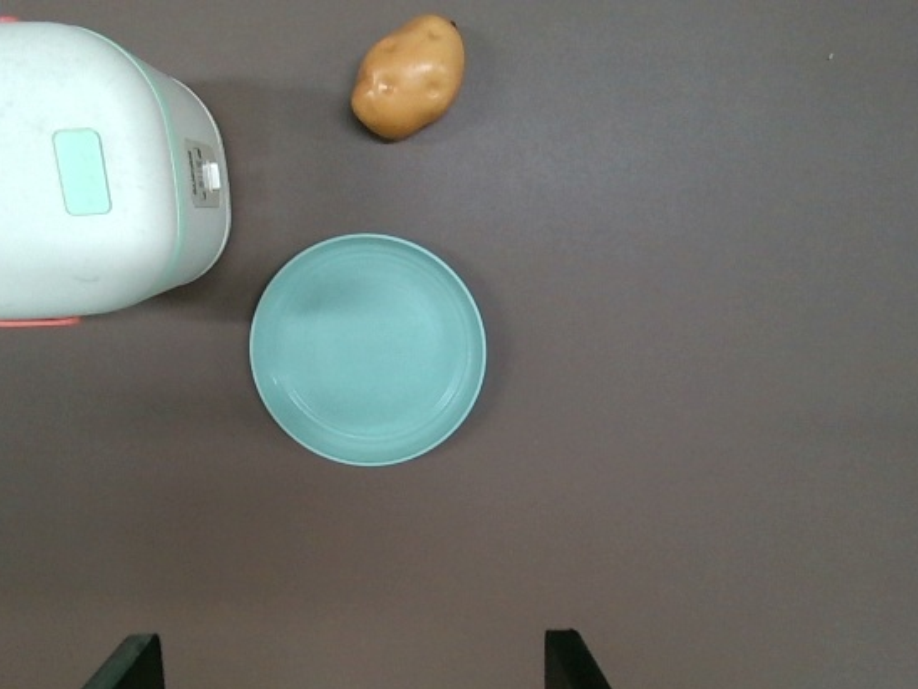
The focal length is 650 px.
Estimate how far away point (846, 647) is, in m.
0.630
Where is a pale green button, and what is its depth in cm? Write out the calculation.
Location: (79, 150)
Edge pixels: (75, 129), (89, 213)
Apparent size = sqrt((89 - 75)**2 + (213 - 129)**2) = 85 px
Actual size ~ 4.4 cm
Distance from the camera = focal length * actual size / apparent size = 650 * 4.4 / 85 = 33.6 cm
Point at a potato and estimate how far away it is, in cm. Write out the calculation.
Location: (411, 76)
Edge pixels: (356, 113), (462, 45)
Apparent size = sqrt((462 - 356)**2 + (113 - 45)**2) = 126 px
Actual size ~ 8.8 cm
Distance from the camera = focal length * actual size / apparent size = 650 * 8.8 / 126 = 45.4 cm
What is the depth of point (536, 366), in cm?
56.1
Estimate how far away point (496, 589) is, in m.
0.625
